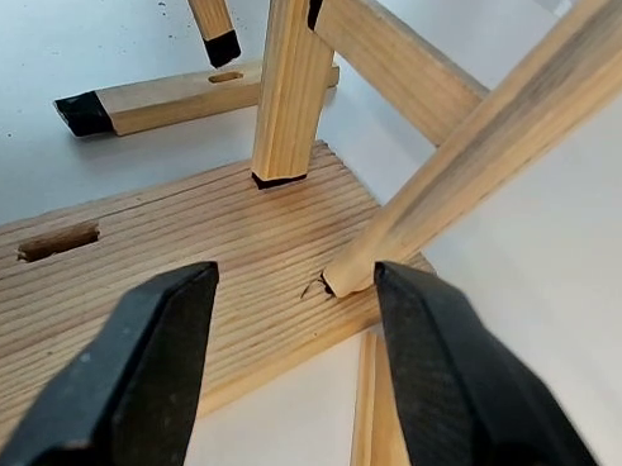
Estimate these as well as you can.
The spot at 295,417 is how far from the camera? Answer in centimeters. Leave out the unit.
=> 18.4
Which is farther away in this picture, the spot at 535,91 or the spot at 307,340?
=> spot at 307,340
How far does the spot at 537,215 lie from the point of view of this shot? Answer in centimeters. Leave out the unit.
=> 29.4
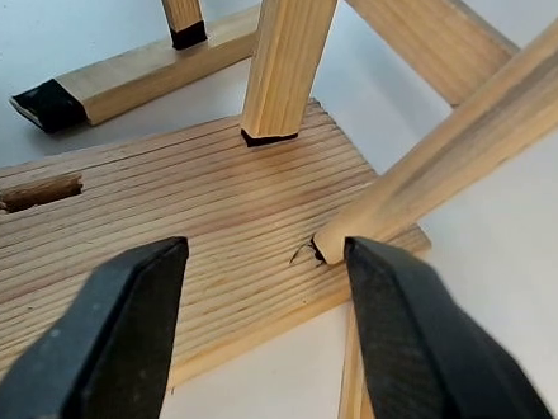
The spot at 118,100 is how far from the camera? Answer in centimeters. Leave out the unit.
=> 26.0
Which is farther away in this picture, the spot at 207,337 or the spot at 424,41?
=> spot at 207,337
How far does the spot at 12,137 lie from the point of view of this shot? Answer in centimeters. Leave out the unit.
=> 24.1
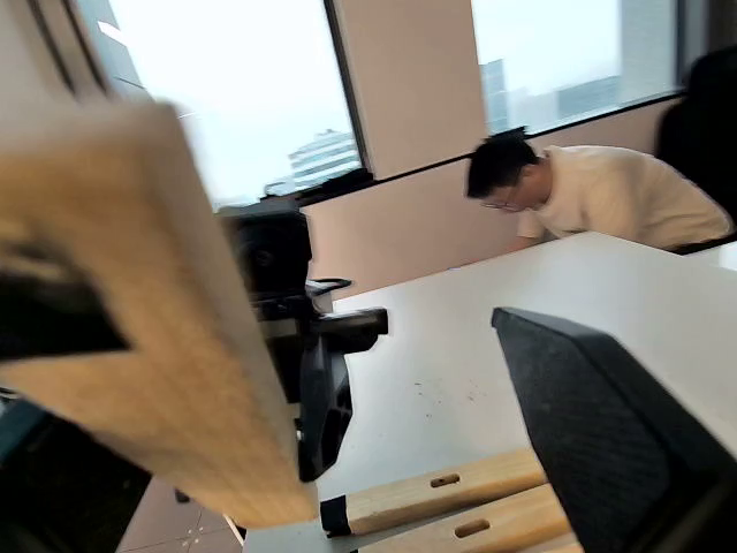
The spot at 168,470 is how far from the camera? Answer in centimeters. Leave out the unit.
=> 6.5
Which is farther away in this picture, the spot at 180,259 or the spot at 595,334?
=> spot at 595,334
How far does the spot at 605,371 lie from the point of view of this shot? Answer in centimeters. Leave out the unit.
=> 5.9
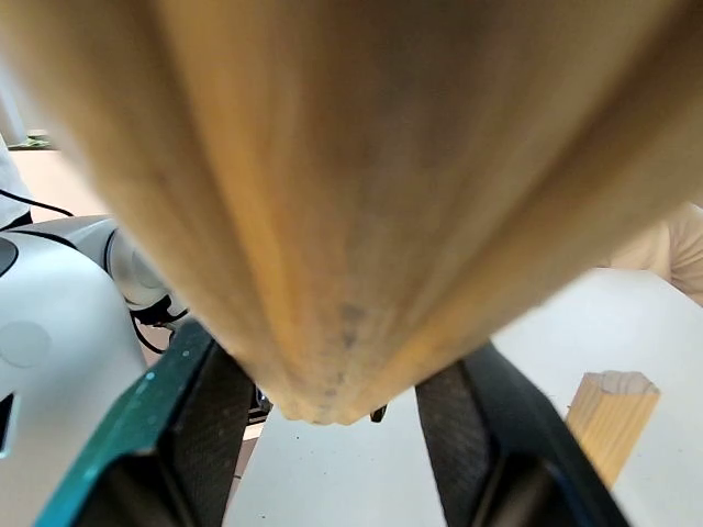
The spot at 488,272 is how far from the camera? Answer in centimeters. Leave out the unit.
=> 5.0
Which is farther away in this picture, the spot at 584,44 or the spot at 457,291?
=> spot at 457,291
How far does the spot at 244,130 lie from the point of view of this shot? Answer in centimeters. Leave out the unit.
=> 3.4
